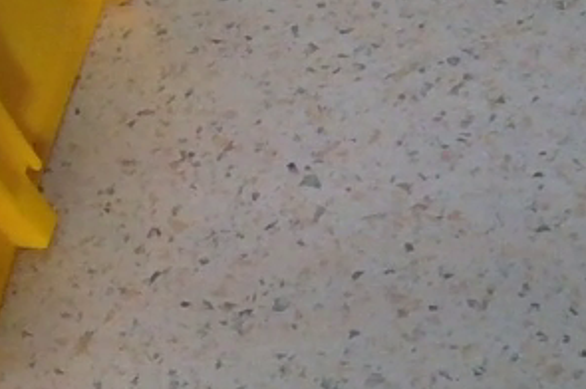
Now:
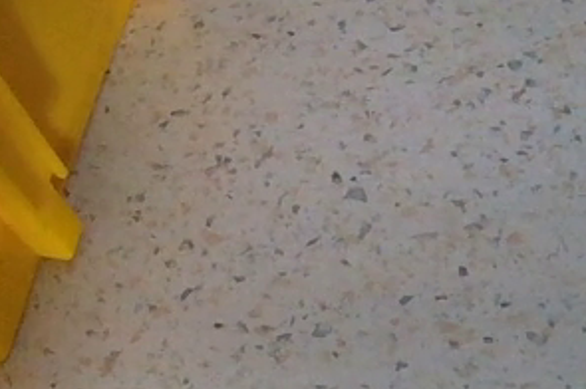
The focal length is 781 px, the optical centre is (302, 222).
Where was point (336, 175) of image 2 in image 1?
[292, 165]
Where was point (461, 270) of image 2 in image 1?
[408, 246]
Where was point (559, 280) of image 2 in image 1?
[496, 252]
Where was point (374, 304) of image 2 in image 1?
[328, 280]
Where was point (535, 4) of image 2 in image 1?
[471, 7]
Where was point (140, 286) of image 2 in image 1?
[111, 272]
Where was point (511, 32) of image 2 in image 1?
[450, 32]
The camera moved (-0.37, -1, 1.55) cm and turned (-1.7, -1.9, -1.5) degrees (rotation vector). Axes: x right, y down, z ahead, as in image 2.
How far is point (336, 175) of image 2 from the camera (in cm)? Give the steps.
Match in image 1: (292, 165)
Lens distortion: small
With the camera's turn undone = (292, 165) rotated by (1.7, 1.9, 1.5) degrees = (320, 142)
Parallax in y = 142 − 175 = -33 px
Pixels from centre = 142 − 222 = -80 px
Depth = (focal length × move down − pixels from centre × move ahead) / parallax = (781 × (-1) − (-80) × 1.55) / (-33) = (-781 − (-124)) / (-33) = -657 / (-33) = 19.9 cm
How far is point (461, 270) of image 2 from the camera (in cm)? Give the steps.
Match in image 1: (408, 246)
Lens distortion: small
With the camera's turn undone = (408, 246) rotated by (1.7, 1.9, 1.5) degrees = (434, 226)
Parallax in y = 226 − 270 = -44 px
Pixels from centre = 226 − 222 = 4 px
Depth = (focal length × move down − pixels from centre × move ahead) / parallax = (781 × (-1) − 4 × 1.55) / (-44) = (-781 − 6.2) / (-44) = -787.2 / (-44) = 17.9 cm
